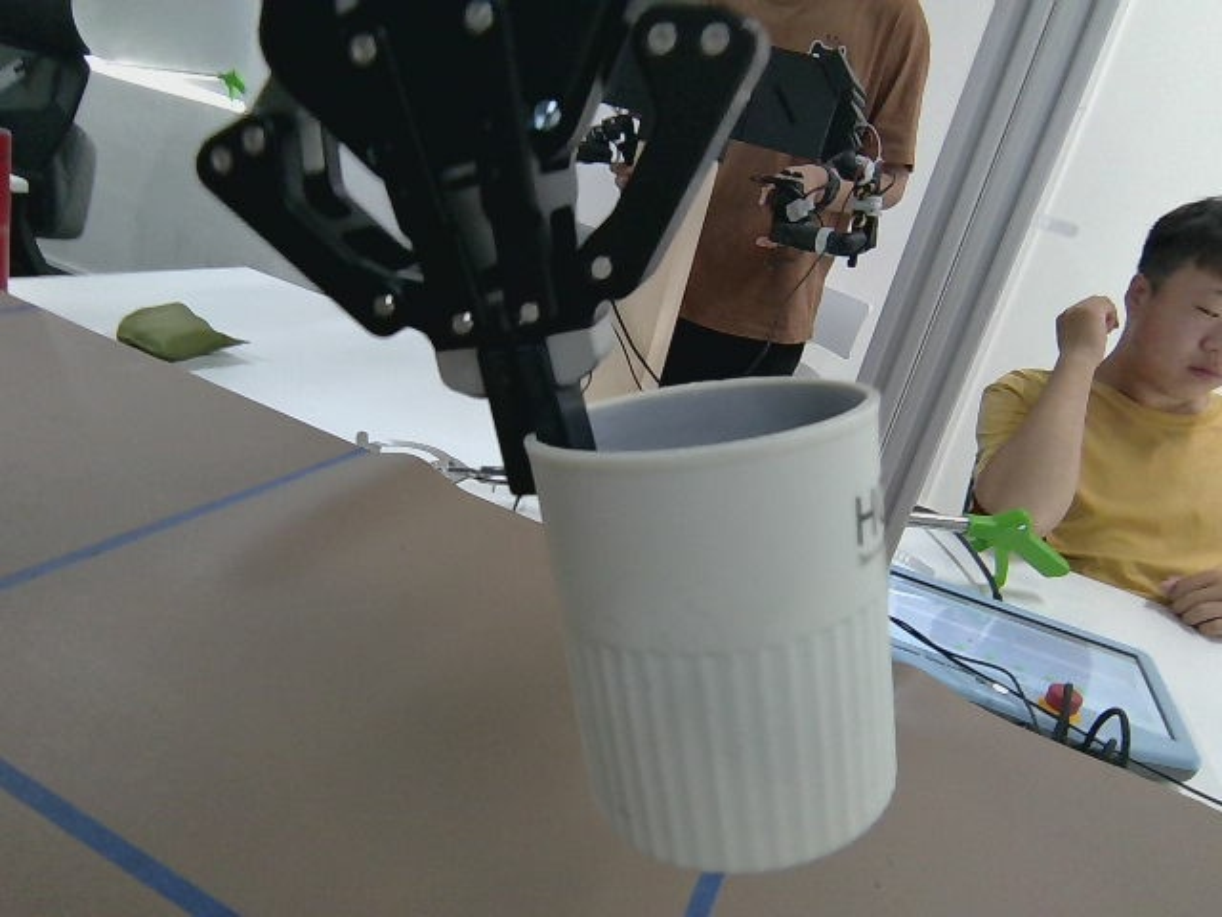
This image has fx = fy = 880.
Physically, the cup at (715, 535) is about 12 cm in length.
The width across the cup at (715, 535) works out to 7 cm.
